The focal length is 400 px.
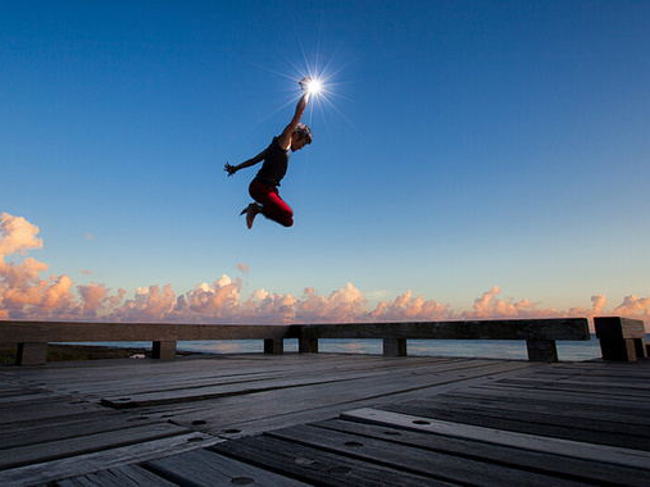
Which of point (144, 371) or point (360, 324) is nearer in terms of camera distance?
point (144, 371)

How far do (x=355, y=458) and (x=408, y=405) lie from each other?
96cm

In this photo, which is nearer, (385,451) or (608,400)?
(385,451)

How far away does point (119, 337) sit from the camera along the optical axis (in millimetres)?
5006

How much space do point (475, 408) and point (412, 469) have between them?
109cm

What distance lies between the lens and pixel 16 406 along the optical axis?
195 cm

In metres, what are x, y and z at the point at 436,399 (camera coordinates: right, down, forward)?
(0.61, 0.87, 2.28)

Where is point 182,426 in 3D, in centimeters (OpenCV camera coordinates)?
(-59, 75, 157)

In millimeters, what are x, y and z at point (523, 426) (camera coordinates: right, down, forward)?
(775, 723, 1649)

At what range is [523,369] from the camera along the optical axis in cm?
432

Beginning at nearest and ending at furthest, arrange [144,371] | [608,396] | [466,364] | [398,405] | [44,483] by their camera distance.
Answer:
[44,483]
[398,405]
[608,396]
[144,371]
[466,364]

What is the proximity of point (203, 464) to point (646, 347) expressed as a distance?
7.28 metres

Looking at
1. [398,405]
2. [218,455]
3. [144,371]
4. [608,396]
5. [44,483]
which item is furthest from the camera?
[144,371]

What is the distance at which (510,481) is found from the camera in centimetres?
102

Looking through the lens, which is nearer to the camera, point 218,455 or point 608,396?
point 218,455

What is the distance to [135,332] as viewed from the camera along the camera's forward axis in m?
5.26

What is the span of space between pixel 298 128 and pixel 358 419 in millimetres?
4080

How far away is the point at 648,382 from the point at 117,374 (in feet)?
14.4

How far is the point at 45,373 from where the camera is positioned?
3.59 metres

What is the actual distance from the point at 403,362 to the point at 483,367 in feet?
3.41

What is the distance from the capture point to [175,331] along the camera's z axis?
567 cm

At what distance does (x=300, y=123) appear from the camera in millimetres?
5172

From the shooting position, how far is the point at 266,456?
45.2 inches
